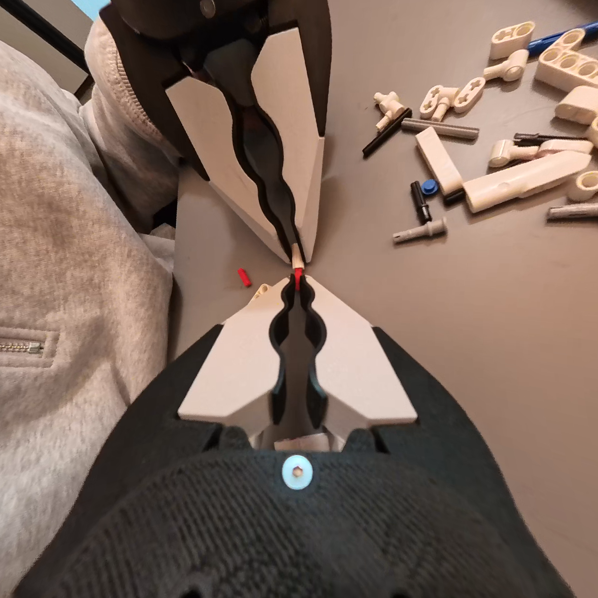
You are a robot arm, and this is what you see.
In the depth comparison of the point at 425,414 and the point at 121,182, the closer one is the point at 425,414.
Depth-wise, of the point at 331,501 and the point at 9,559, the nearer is the point at 331,501.
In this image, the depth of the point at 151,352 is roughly 19.4 cm.
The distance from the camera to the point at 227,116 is 11.8 cm.
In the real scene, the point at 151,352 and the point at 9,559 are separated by 11.5 cm, point to point.
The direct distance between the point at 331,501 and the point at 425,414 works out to 3.3 cm.
